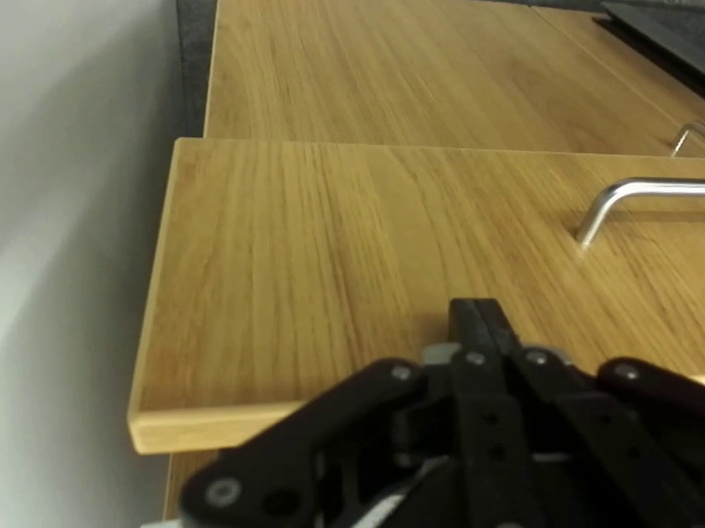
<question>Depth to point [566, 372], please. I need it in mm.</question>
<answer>Estimated at 120 mm.</answer>
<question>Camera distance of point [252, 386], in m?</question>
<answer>Depth: 0.161 m.</answer>
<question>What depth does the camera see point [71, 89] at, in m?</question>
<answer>I'd say 0.364 m.</answer>
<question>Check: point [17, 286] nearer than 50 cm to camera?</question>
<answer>Yes</answer>
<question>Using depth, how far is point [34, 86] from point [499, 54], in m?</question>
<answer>That's roughly 0.490 m.</answer>
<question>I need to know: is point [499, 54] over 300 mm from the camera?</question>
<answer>Yes</answer>
